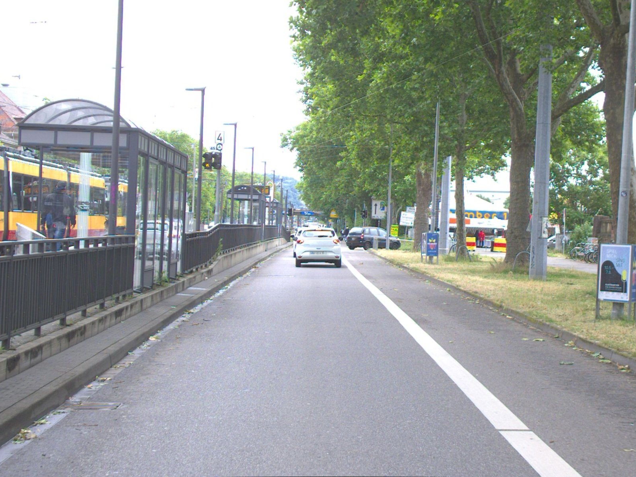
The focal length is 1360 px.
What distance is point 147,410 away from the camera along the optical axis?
11.5 m

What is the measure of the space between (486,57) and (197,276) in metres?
17.7

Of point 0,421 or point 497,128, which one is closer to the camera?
point 0,421

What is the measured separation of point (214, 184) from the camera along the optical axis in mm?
35044

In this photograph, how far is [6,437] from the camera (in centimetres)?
916

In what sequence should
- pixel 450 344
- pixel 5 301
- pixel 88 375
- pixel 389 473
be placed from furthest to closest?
pixel 450 344 → pixel 88 375 → pixel 5 301 → pixel 389 473

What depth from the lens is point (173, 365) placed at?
1500cm

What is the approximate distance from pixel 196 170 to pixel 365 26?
466cm

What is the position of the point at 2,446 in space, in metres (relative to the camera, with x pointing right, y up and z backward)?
(-2.09, -1.37, -9.04)

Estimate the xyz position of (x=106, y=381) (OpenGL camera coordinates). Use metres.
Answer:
(-2.05, -1.38, -13.22)

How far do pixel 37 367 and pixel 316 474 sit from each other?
4637mm

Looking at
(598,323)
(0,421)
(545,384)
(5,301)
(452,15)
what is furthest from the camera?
(452,15)

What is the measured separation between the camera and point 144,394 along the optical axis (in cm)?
1247

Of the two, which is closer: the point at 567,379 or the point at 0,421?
the point at 0,421

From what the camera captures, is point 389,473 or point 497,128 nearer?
point 389,473

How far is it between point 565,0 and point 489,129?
80.4 feet

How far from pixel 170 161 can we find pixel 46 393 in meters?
12.7

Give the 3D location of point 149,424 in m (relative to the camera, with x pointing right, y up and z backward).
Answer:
(-1.31, -1.44, -10.64)

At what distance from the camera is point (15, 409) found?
10.3 meters

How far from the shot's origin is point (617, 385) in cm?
1363

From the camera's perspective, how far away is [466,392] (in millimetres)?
12806

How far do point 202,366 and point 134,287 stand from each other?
16.6ft

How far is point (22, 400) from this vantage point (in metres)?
10.7
